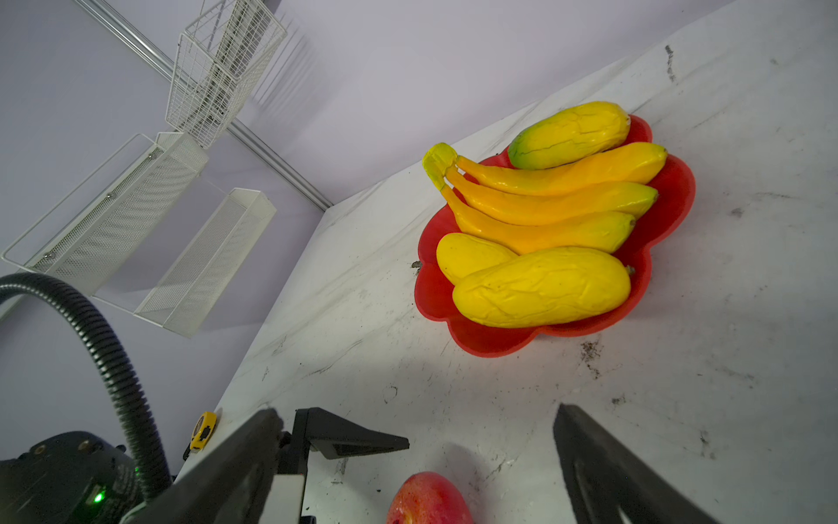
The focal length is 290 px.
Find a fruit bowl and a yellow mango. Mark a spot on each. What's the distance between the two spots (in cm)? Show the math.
Fruit bowl: pixel (484, 341), depth: about 24.6 cm
Yellow mango: pixel (560, 284), depth: about 19.3 cm
Offset in the image plane: about 6.2 cm
Depth offset = 24.6 - 19.3 = 5.3 cm
Straight-line distance = sqrt(offset in the image plane^2 + depth offset^2) = sqrt(6.2^2 + 5.3^2) = 8.2 cm
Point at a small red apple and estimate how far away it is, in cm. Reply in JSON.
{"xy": [429, 501], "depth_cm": 19.7}
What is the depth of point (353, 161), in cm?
76.6
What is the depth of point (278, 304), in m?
0.753
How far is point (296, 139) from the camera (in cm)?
77.9
